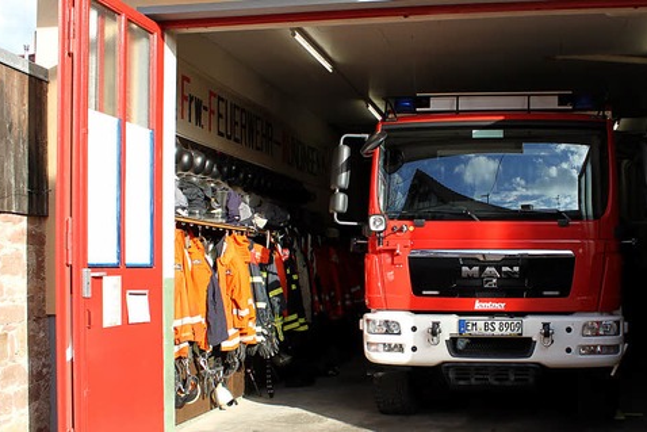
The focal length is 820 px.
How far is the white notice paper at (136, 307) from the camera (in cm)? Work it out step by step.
Edges: (138, 290), (138, 323)
Physical span ≈ 21.9 cm
Span in pixels = 323 − 290 = 33 px
Depth = focal length × physical span / span in pixels = 820 × 21.9 / 33 = 544.2 cm
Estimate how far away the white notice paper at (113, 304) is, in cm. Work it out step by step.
Edges: (111, 275), (111, 327)
Physical span ≈ 31.5 cm
Span in pixels = 327 − 275 = 52 px
Depth = focal length × physical span / span in pixels = 820 × 31.5 / 52 = 496.7 cm
